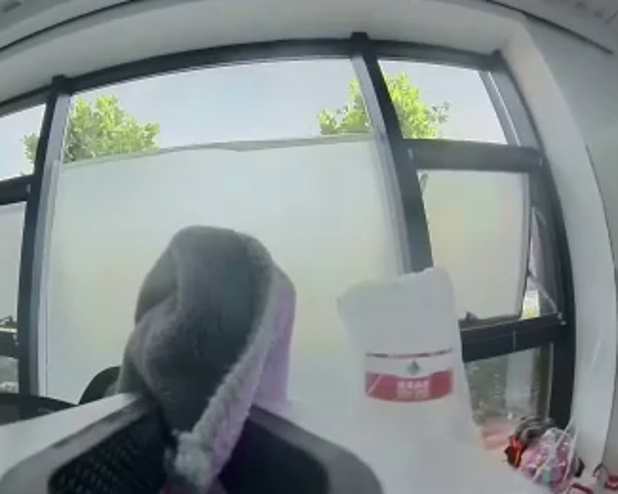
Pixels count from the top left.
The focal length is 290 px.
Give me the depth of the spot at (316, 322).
around 120 centimetres
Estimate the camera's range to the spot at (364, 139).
around 136 centimetres
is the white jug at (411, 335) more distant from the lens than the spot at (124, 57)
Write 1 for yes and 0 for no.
0
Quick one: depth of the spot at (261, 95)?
around 137 centimetres
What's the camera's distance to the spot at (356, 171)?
around 133 centimetres
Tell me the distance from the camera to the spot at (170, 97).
around 128 centimetres
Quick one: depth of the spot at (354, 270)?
around 126 centimetres
